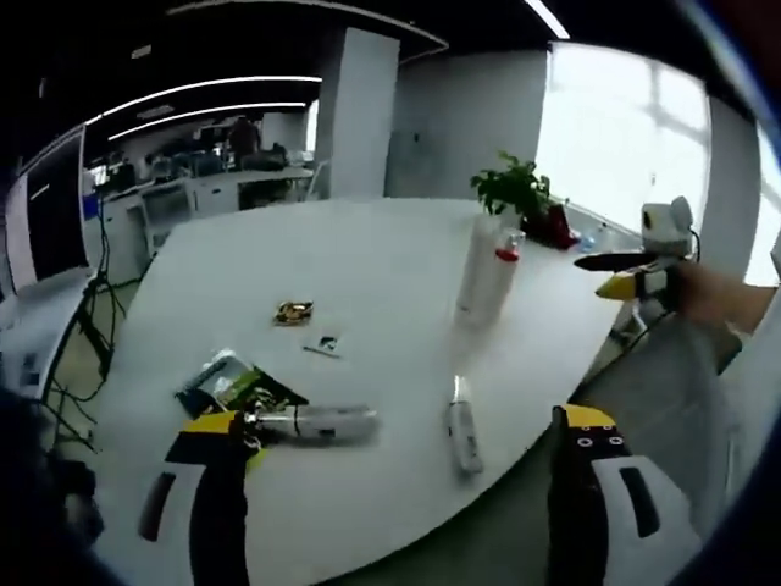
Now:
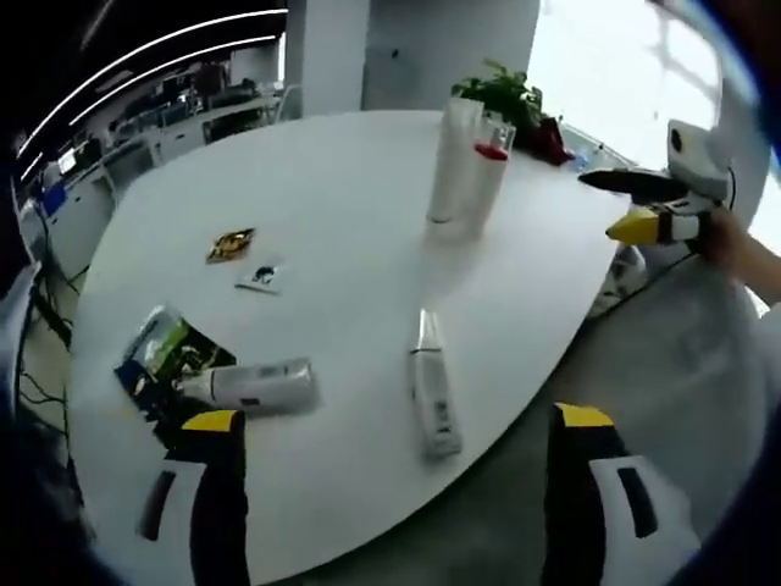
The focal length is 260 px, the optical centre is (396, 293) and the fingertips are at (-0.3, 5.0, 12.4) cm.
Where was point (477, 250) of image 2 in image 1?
[496, 332]
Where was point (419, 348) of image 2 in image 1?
[455, 401]
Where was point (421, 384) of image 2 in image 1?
[457, 425]
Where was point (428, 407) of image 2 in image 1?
[462, 440]
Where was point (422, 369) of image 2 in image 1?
[458, 415]
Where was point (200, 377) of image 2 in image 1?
[281, 413]
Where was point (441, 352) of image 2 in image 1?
[470, 404]
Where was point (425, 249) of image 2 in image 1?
[455, 331]
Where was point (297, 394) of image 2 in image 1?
[364, 429]
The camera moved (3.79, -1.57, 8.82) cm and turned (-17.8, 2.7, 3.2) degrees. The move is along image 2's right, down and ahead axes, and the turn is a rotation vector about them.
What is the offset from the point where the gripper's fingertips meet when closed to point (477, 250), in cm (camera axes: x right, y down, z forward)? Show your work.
Same point in image 1: (496, 332)
Lens distortion: small
Corrected for the turn = (496, 332) rotated by (17.8, -2.7, -3.2) degrees = (482, 245)
Disparity in x = 482 − 477 = 5 px, too small to triangulate
Depth by eye ≈ 33.9 cm
Right of the camera ≈ 11.1 cm
Down from the camera ≈ -5.8 cm
From the fingertips = (right, down, depth) − fingertips = (11.1, -5.8, 33.9) − (-0.3, 5.0, 12.4) = (11.4, -10.8, 21.5) cm
Would the fingertips close on that exact spot? no
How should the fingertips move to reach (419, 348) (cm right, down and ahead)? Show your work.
Same point in image 1: (455, 401)
Lens distortion: too large to triangulate
Depth by eye ≈ 19.9 cm
Right of the camera = (x − centre x) × depth ÷ focal length = (419 − 396) × 19.9 ÷ 260 = 1.8 cm
Down from the camera = (y − centre y) × depth ÷ focal length = (348 − 293) × 19.9 ÷ 260 = 4.2 cm
From the fingertips = (right, down, depth) − fingertips = (1.8, 4.2, 19.9) − (-0.3, 5.0, 12.4) = (2.1, -0.8, 7.5) cm
Would the fingertips close on that exact spot? no
